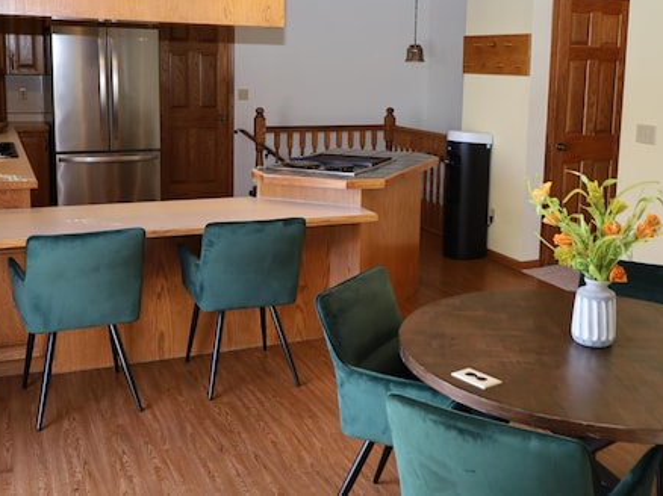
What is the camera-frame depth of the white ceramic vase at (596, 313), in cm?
231.2
